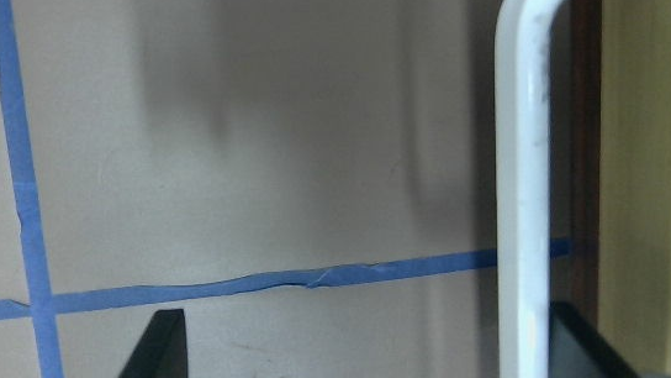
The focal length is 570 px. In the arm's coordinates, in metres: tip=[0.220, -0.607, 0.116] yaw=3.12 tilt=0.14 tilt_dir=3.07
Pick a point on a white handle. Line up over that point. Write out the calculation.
White handle: at (529, 5)
Spot straight below the gripper: (305, 202)
Gap right in the image ≈ 0.044 m
Gap up in the image ≈ 0.085 m
Image right, in the arm's axes = (cos(yaw), sin(yaw)) = (cos(3.12), sin(3.12)) = (-1.000, 0.022)
Image up, in the arm's axes = (-sin(yaw), cos(yaw)) = (-0.022, -1.000)
Move = gap right × image right + gap up × image up = 0.044 × (-1.000, 0.022) + 0.085 × (-0.022, -1.000) = (-0.046, -0.084) m
New position = tip + move = (0.220, -0.607) + (-0.046, -0.084) = (0.174, -0.691) m
Length of the move = √((-0.046)² + (-0.084)²) = 0.096 m
Lined up before the move (within 0.02 m)? 0.096 ≥ 0.02, so no
